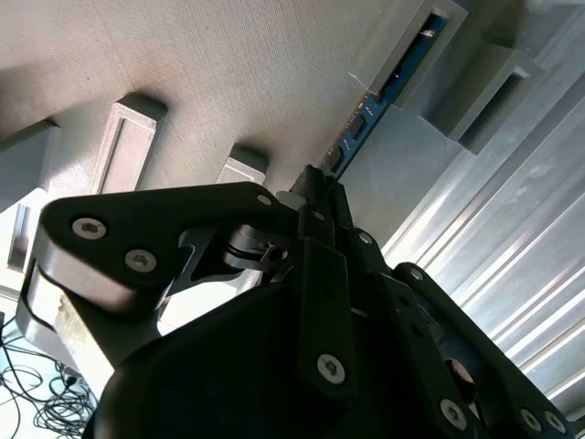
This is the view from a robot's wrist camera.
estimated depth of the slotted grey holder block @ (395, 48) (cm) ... 12.0
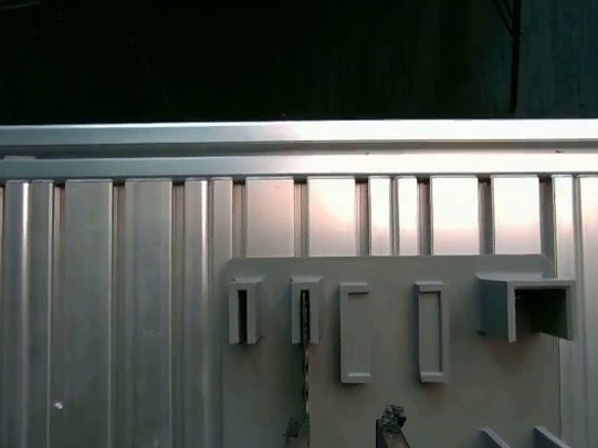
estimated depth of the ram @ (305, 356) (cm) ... 26.0
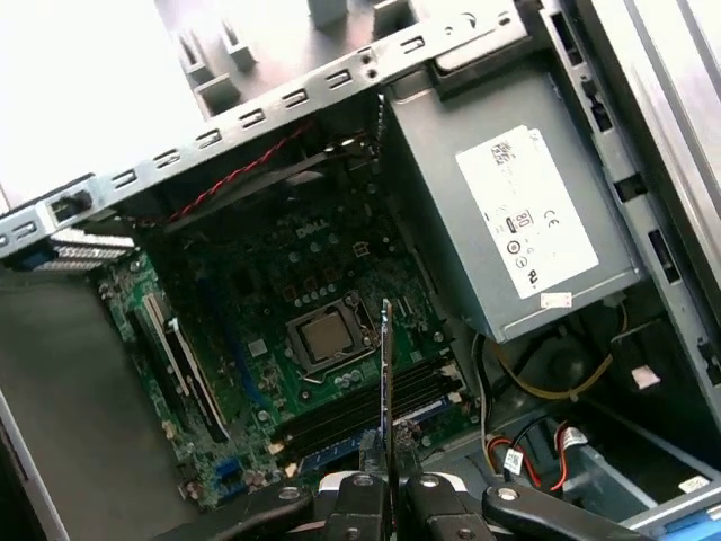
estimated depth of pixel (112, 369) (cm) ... 34.3
